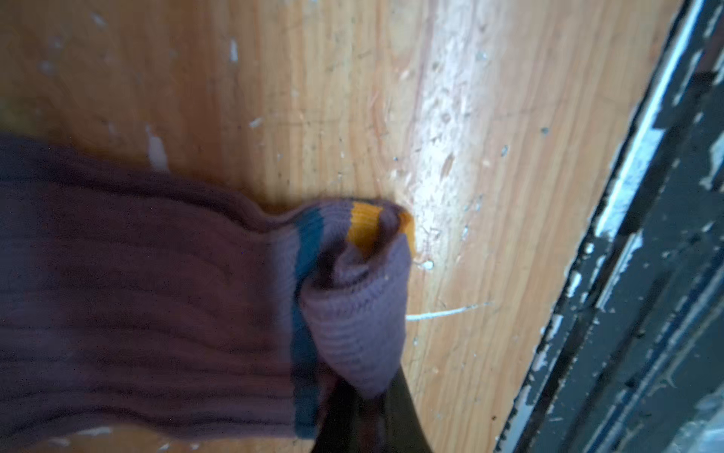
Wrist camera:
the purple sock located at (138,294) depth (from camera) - 0.078 m
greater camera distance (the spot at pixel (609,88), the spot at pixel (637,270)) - The spot at pixel (637,270)
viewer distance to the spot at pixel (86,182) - 0.066 m
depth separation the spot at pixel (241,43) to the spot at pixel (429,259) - 0.028 m
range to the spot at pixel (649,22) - 0.068 m
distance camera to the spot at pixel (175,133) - 0.066 m
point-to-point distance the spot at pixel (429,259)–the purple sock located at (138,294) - 0.094 m
